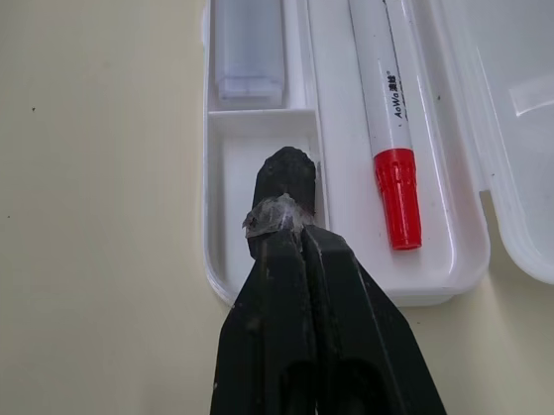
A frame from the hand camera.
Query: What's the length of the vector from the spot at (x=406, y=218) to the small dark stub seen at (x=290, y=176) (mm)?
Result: 41 millimeters
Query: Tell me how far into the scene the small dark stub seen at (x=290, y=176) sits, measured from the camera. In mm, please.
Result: 122 millimeters
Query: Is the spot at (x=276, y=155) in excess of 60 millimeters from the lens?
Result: Yes
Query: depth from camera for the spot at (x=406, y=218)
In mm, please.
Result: 129 millimeters
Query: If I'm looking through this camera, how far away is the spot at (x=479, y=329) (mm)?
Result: 131 millimeters
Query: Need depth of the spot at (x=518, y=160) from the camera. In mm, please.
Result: 139 millimeters
